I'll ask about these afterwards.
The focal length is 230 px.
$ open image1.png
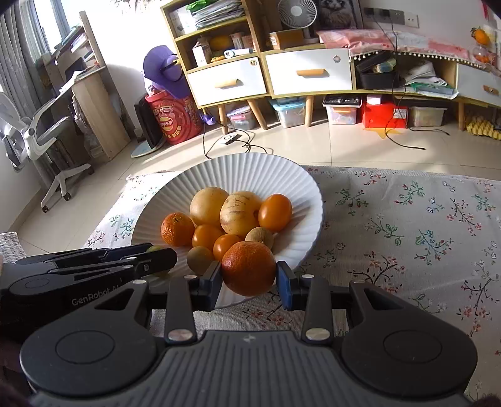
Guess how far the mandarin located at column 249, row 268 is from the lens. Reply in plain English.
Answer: The estimated depth of the mandarin located at column 249, row 268 from the camera is 12.3 centimetres.
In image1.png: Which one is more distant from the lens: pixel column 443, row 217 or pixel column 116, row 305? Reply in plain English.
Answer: When pixel column 443, row 217 and pixel column 116, row 305 are compared by camera distance, the farther is pixel column 443, row 217.
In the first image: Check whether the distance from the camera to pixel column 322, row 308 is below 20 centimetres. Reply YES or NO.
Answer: YES
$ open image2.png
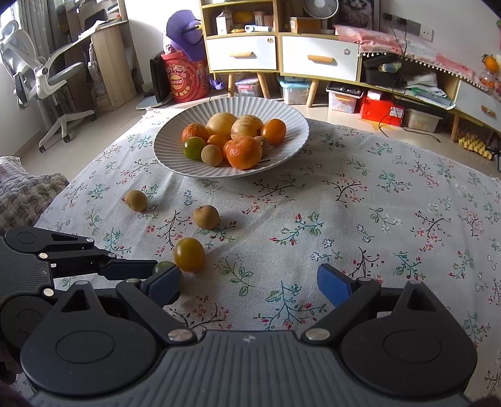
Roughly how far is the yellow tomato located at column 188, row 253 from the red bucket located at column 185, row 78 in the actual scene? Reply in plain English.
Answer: The distance of the yellow tomato located at column 188, row 253 from the red bucket located at column 185, row 78 is about 132.3 centimetres.
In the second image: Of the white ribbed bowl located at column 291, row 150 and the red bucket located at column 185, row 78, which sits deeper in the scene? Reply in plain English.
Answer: Checking the white ribbed bowl located at column 291, row 150 against the red bucket located at column 185, row 78, the farther from the camera turns out to be the red bucket.
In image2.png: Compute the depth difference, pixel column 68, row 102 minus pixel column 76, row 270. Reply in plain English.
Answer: Pixel column 68, row 102 is farther from the camera than pixel column 76, row 270 by 130.5 centimetres.
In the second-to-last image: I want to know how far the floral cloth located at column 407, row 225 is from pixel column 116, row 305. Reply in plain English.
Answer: The floral cloth located at column 407, row 225 and pixel column 116, row 305 sit about 25.5 centimetres from each other.
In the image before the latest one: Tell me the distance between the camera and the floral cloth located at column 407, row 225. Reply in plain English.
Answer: The distance between the lens and the floral cloth located at column 407, row 225 is 20.5 centimetres.
